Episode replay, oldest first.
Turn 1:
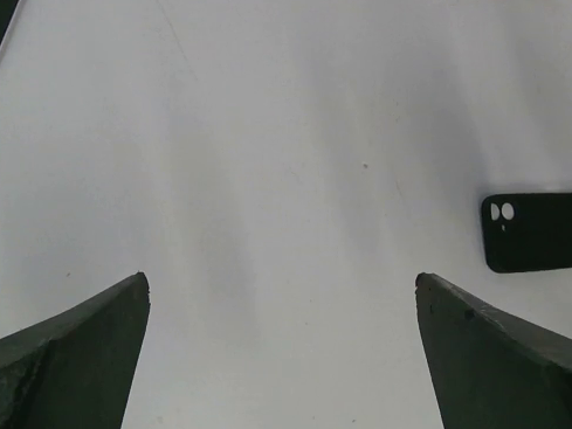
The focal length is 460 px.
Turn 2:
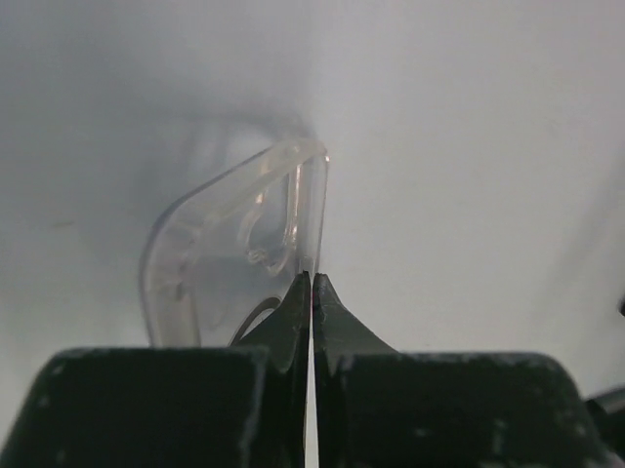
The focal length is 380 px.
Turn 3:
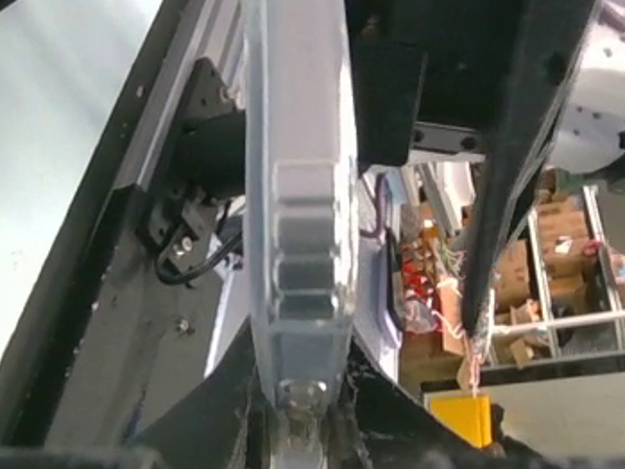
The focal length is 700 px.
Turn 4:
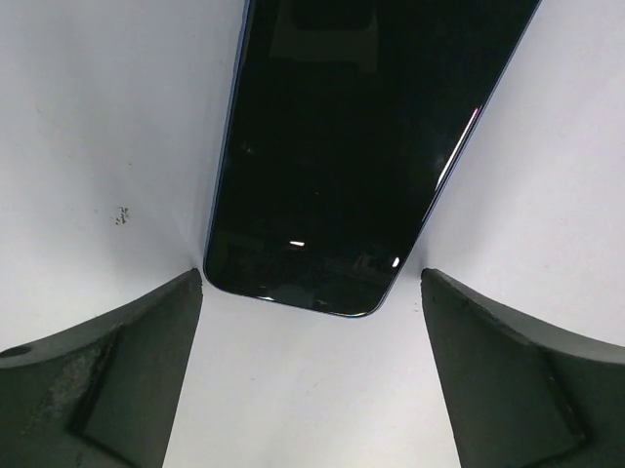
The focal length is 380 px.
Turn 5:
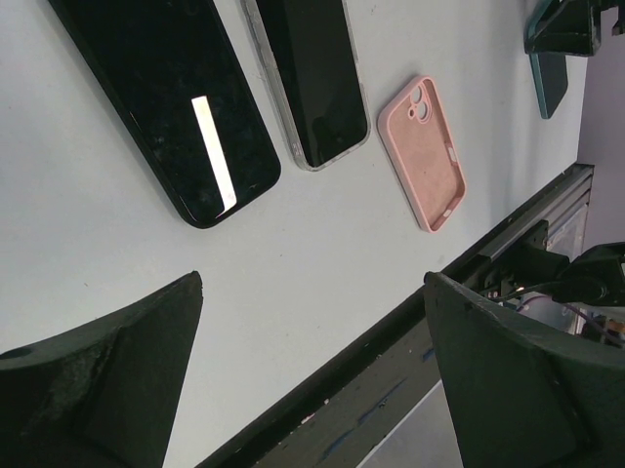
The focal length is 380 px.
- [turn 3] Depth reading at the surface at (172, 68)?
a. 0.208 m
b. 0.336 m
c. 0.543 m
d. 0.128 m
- c.
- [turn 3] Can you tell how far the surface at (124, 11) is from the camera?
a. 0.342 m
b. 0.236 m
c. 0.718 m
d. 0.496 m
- d.
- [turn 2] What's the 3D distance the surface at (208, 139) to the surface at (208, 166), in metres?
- 0.009 m.
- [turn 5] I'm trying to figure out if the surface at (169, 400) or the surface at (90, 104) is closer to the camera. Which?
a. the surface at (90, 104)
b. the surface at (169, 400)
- b.
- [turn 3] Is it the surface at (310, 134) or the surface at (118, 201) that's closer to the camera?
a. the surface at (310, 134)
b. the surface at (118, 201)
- a.
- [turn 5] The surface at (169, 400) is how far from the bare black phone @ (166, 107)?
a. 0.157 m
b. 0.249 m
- a.
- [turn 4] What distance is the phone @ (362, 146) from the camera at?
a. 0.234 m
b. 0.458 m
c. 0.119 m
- c.
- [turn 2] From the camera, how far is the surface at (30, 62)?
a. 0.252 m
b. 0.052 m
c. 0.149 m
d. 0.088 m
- d.
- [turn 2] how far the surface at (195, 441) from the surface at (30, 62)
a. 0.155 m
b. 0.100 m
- b.
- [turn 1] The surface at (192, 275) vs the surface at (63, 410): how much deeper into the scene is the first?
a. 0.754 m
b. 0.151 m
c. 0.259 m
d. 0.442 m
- c.
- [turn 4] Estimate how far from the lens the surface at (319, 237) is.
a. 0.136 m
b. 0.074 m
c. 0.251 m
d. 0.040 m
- a.
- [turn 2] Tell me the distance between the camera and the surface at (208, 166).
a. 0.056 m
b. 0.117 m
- b.
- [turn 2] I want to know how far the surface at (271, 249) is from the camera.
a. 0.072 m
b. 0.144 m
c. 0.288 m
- b.
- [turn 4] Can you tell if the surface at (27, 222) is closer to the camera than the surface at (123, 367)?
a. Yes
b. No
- b.
